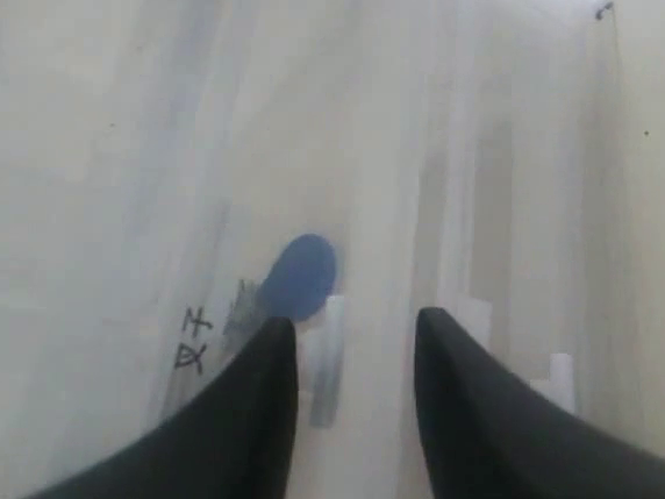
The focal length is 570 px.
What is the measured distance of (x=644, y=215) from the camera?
7.49 inches

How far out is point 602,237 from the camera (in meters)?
0.202

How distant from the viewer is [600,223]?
0.672 ft

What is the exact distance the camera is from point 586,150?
0.720 ft

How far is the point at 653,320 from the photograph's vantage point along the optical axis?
17.8 centimetres

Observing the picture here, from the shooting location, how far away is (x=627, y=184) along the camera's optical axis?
0.654 feet

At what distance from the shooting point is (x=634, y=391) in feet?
0.581

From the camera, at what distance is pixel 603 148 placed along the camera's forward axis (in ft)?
0.698

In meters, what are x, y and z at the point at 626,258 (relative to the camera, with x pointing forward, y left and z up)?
(0.192, -0.098, -0.003)

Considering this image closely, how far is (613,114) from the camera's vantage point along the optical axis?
21.3 cm
